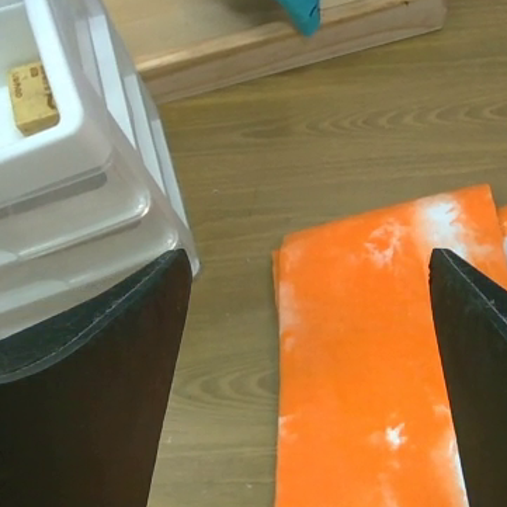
Is the orange cloth at column 368, row 443 left or right of the gripper, and by how much?
Answer:
right by 3.2 cm
How much more forward travel do the fingers need to be level with the orange cloth at column 368, row 443?
Answer:
2.6 cm
